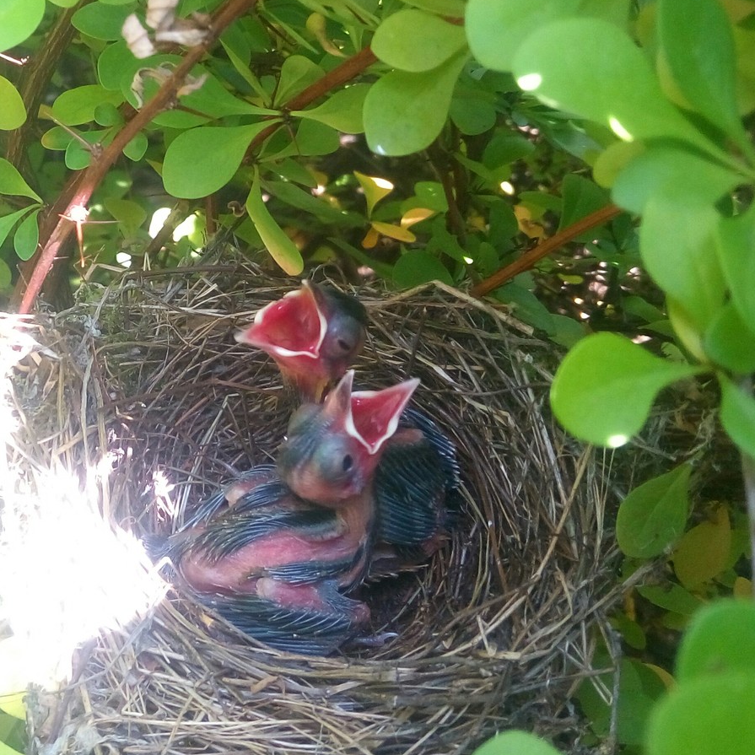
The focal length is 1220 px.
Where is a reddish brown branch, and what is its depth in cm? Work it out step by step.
Position in the image: (545, 249)
Opposite edges: (471, 293), (617, 206)
Span in the image = sqrt((617 - 471)^2 + (293 - 206)^2) = 170 px
Actual span: about 3.1 cm
Depth = focal length * actual span / span in the image = 1220 * 3.1 / 170 = 22.2 cm
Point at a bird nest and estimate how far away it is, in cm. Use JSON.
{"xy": [206, 685], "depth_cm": 22.3}
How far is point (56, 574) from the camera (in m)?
0.21
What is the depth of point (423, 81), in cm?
16.9
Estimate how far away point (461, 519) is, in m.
0.28
